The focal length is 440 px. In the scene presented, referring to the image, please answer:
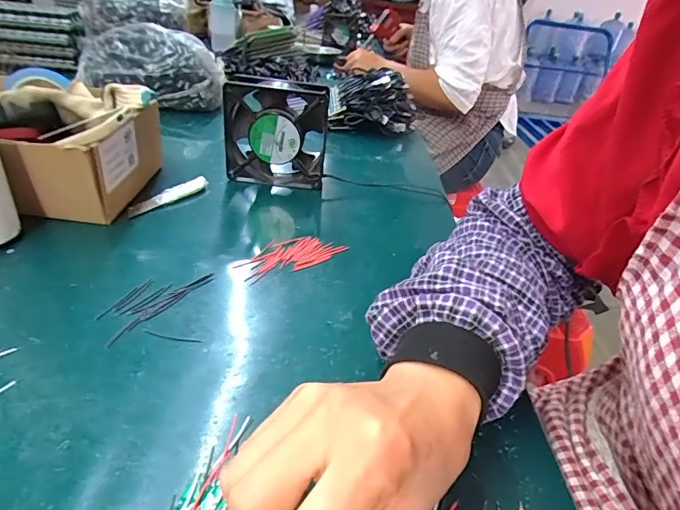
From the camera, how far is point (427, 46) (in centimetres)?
105.5

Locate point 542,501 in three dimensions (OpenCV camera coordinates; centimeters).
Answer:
(11.3, 13.7, 24.7)

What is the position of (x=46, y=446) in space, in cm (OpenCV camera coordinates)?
(-16.5, 10.8, 24.9)

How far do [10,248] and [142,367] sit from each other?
200 millimetres

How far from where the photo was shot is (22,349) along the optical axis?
305 millimetres

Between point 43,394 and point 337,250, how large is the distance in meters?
0.267

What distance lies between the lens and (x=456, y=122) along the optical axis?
1111 millimetres

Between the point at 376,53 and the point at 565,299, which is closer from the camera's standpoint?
the point at 565,299

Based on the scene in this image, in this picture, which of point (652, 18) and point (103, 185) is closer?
point (652, 18)

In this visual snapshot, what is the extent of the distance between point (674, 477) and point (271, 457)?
18.0cm

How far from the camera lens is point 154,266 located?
1.289 ft

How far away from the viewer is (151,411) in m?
0.275

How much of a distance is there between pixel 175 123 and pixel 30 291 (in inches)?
19.44

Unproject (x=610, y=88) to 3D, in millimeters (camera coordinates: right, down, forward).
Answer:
(160, -98, 261)

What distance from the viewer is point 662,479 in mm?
214

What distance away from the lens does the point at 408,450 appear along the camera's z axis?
0.169 meters

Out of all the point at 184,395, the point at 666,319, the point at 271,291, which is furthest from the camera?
the point at 271,291

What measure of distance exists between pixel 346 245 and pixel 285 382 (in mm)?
191

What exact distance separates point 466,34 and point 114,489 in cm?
97.7

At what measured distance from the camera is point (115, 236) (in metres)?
0.433

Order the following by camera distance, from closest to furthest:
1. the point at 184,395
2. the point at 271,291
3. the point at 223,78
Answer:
the point at 184,395
the point at 271,291
the point at 223,78

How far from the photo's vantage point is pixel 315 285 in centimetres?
39.9
